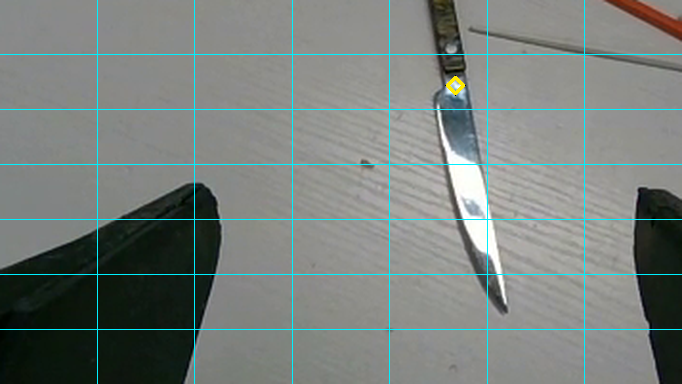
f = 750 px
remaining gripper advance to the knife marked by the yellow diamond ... 7 inches.
